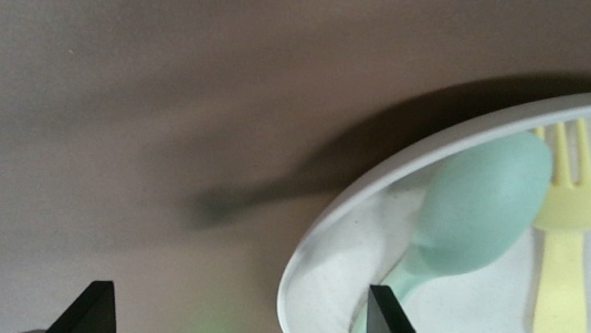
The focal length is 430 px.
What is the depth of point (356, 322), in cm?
21.0
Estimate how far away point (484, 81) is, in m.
0.134
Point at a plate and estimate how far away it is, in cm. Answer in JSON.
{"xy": [479, 310], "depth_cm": 20.9}
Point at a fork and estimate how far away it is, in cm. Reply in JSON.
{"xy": [578, 207], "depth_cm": 14.3}
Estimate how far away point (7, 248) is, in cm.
20.2
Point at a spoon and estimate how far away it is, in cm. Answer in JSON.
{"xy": [484, 197], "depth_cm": 13.7}
